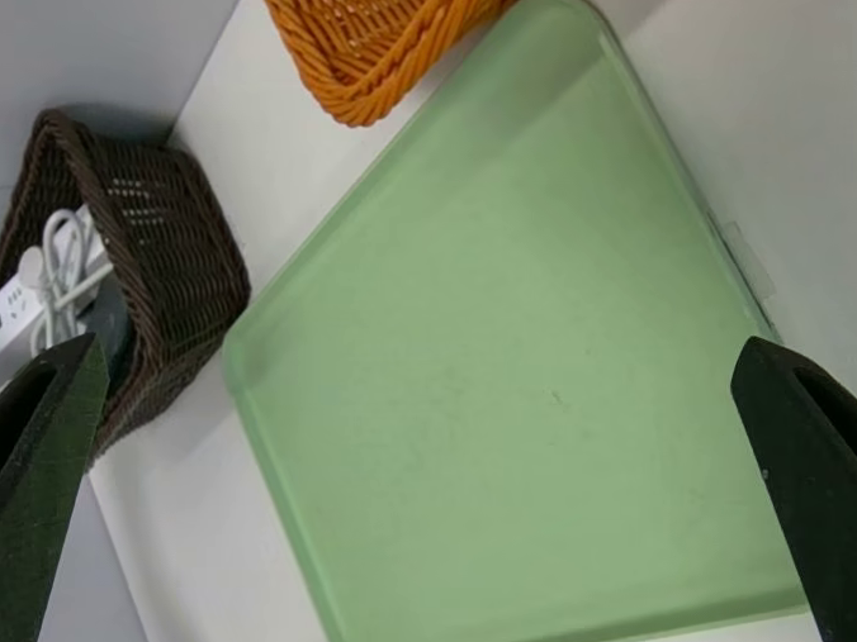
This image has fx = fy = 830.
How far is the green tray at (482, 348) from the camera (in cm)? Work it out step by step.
True span ≈ 27.5 cm
Edge pixels: (405, 126), (610, 641)
Span in the image = √((610 − 405)² + (641 − 126)²) = 554 px
Distance from the camera = focal length × true span ÷ span in the image = 830 × 27.5 ÷ 554 = 41.2 cm
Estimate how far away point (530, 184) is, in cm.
36.9
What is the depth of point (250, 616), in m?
0.701
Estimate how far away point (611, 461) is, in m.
0.366
